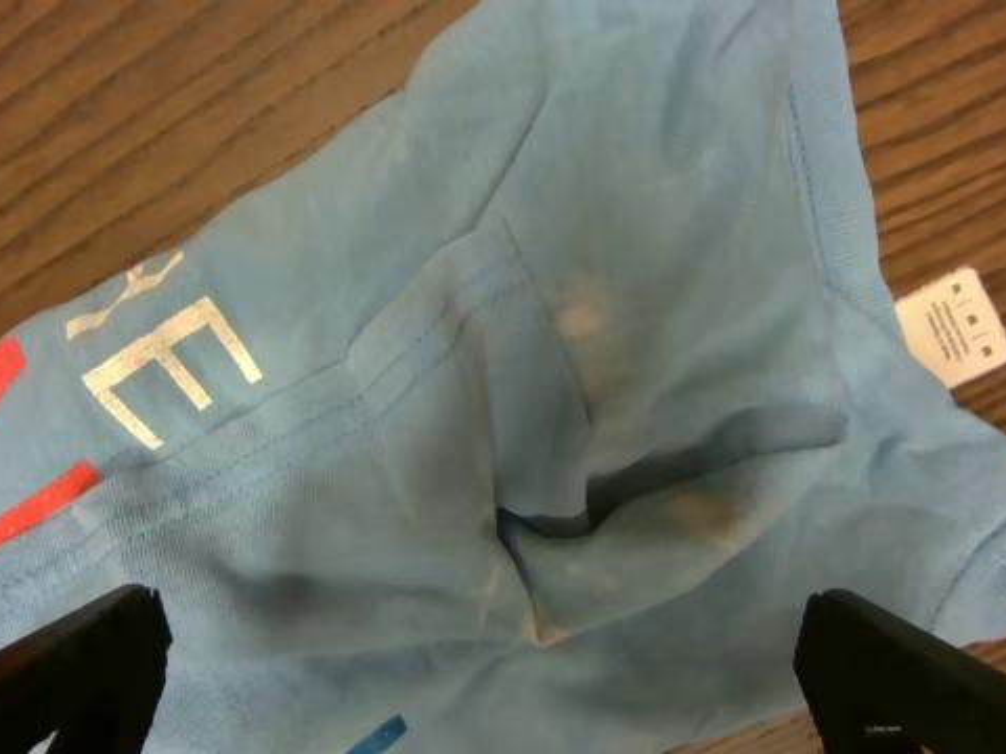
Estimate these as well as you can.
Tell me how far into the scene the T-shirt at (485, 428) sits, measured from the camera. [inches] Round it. 6 inches.
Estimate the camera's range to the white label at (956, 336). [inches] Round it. 7 inches.
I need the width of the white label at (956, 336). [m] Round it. 0.02 meters.
